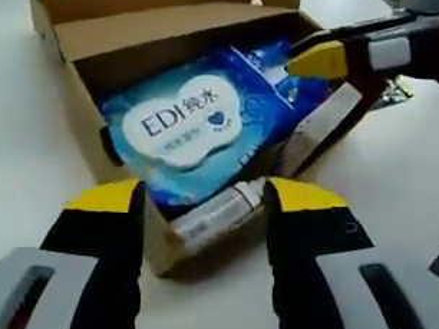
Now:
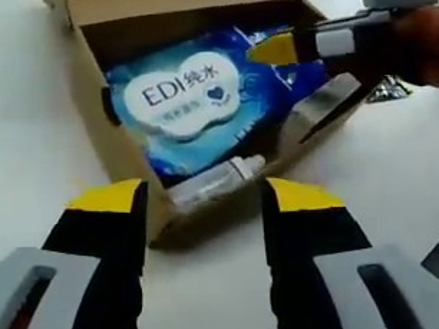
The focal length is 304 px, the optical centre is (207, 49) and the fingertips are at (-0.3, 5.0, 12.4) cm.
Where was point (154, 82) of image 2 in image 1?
[152, 111]
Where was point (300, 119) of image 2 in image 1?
[304, 139]
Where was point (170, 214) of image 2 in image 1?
[176, 252]
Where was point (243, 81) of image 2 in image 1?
[243, 103]
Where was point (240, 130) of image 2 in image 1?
[243, 154]
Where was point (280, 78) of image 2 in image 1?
[281, 97]
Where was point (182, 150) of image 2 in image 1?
[186, 179]
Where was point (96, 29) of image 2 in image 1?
[89, 61]
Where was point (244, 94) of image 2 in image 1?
[246, 116]
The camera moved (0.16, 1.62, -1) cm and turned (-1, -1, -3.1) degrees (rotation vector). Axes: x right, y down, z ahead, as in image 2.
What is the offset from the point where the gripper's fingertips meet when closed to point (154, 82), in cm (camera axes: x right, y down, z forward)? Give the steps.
In image 1: (152, 111)
Lens distortion: small
Corrected for the turn = (152, 111) rotated by (1, 1, 3.1) degrees = (155, 102)
Parallax in y = 102 - 82 = 20 px
Pixels from centre = 102 - 49 = 53 px
Depth = (focal length * move down - pixels from centre * move ahead) / parallax = (304 * 1.62 - 53 * (-1)) / 20 = (492.48 - (-53)) / 20 = 545.48 / 20 = 27.3 cm
Right of the camera ~ -4.9 cm
Down from the camera ~ 3.0 cm
Offset = (right, down, depth) - fingertips = (-4.9, 3.0, 27.3) - (-0.3, 5.0, 12.4) = (-4.6, -2.0, 14.9) cm
Would the fingertips close on that exact spot? no
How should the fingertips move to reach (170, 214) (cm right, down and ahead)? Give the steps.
In image 1: (176, 252)
Lens distortion: too large to triangulate
Estimated depth ~ 15.0 cm
Right of the camera ~ -2.1 cm
Down from the camera ~ 9.2 cm
Offset = (right, down, depth) - fingertips = (-2.1, 9.2, 15.0) - (-0.3, 5.0, 12.4) = (-1.8, 4.2, 2.6) cm
Would the fingertips close on that exact spot? no
